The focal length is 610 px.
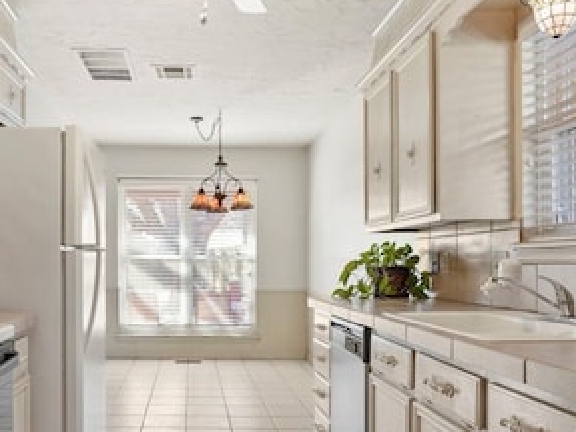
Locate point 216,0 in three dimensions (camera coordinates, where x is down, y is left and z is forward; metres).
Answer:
(-1.14, 0.40, 3.34)

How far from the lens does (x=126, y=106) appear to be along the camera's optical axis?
5359mm

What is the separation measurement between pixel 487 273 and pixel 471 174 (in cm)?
50

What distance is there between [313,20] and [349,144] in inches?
78.7

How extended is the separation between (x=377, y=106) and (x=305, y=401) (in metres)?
2.61

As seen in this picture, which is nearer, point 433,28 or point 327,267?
point 433,28

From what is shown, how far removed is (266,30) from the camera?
3808mm

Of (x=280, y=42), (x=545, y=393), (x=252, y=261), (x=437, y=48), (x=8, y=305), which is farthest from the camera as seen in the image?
(x=252, y=261)

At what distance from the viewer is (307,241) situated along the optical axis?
7272 mm

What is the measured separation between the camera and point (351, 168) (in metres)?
5.46

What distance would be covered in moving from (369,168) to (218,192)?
104 inches

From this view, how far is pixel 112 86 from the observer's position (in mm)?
4787

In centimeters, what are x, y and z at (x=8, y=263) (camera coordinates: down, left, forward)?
(20, 116, 239)

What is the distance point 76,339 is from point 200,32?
2.13 metres

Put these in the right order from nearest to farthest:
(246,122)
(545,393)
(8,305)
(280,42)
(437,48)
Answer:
(545,393)
(8,305)
(437,48)
(280,42)
(246,122)

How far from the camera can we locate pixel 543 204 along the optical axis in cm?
269

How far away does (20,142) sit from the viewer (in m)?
2.46

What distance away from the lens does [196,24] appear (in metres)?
3.65

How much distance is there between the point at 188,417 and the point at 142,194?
3298 mm

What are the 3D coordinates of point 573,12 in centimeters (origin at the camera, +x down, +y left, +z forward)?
(-61, -85, 210)

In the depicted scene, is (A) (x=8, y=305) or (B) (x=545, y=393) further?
(A) (x=8, y=305)

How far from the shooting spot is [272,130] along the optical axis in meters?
6.47

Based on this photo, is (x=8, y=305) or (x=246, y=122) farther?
(x=246, y=122)
